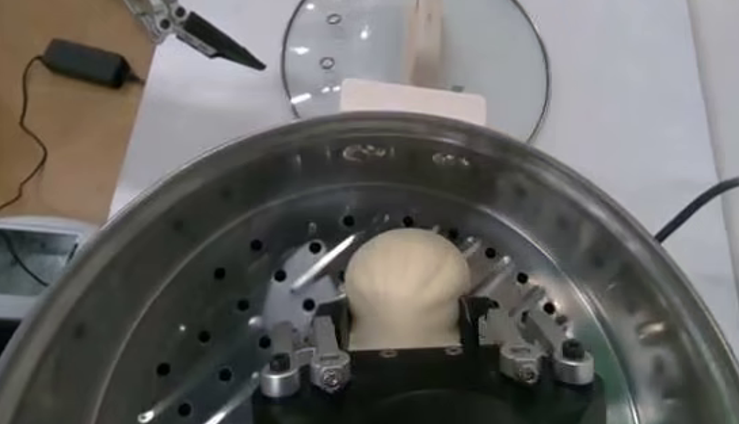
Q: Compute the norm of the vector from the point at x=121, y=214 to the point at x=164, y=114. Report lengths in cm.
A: 29 centimetres.
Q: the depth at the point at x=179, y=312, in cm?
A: 24 centimetres.
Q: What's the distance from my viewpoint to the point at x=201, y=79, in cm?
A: 45 centimetres.
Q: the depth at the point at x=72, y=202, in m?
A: 1.16 metres.
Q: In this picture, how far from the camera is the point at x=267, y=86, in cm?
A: 45 centimetres.
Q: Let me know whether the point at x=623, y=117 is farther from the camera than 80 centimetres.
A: Nope.
